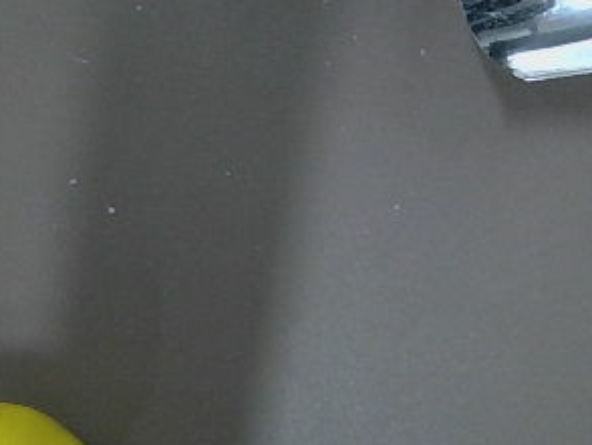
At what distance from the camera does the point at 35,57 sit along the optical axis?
15.41 inches

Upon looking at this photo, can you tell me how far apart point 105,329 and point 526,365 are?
0.177 metres

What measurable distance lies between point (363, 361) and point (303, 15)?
0.144m

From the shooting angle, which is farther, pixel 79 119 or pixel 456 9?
pixel 79 119

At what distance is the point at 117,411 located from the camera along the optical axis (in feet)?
1.334

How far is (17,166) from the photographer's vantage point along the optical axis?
399 mm

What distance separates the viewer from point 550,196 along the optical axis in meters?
0.367

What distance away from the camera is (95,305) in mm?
402

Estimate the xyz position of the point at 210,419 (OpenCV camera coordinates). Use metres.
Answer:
(-0.036, 0.084, 0.401)

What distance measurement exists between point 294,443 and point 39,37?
19.8cm

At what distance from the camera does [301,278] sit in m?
0.387

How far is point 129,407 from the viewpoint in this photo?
0.406m

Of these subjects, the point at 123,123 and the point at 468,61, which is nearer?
the point at 468,61

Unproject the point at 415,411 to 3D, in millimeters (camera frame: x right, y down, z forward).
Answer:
(50, 79, 387)

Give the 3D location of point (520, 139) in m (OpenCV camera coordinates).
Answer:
(0.090, -0.033, 0.366)

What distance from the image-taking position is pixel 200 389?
400mm

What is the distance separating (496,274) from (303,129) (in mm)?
98

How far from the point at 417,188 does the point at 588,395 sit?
0.112m

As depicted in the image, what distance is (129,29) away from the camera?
38.4 centimetres

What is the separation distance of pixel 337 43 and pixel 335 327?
0.381ft

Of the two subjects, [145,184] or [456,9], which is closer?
[456,9]
